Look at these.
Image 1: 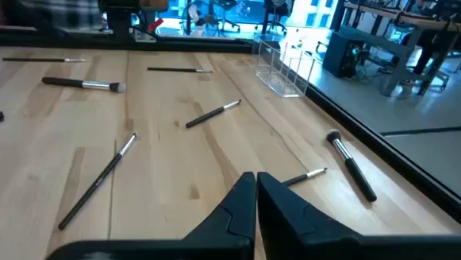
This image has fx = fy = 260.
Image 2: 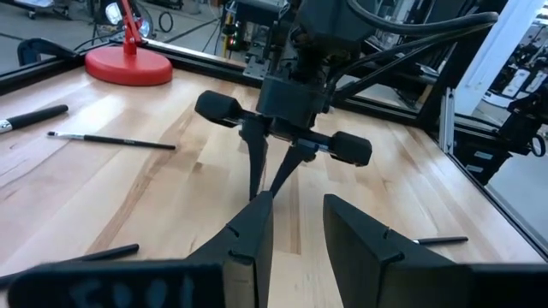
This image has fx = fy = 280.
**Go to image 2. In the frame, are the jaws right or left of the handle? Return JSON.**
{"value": "right"}

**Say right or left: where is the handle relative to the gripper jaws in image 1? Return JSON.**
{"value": "right"}

